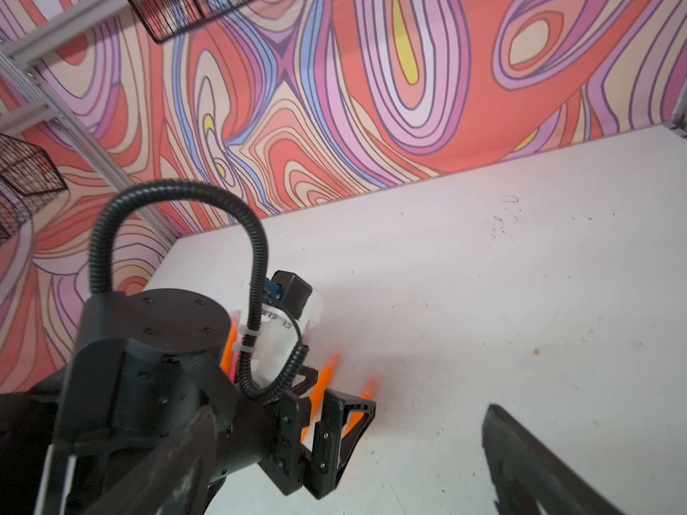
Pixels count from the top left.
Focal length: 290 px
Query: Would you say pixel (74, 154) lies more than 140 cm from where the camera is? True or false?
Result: False
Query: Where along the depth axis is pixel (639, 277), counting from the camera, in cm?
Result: I'd estimate 35.5 cm.
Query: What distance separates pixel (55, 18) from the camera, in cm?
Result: I'd estimate 51.7 cm.
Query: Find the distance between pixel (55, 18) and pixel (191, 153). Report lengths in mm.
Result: About 286 mm apart.
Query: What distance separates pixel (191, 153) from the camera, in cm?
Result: Maybe 70.4 cm.
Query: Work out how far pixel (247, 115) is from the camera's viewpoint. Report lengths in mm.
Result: Estimated at 628 mm.
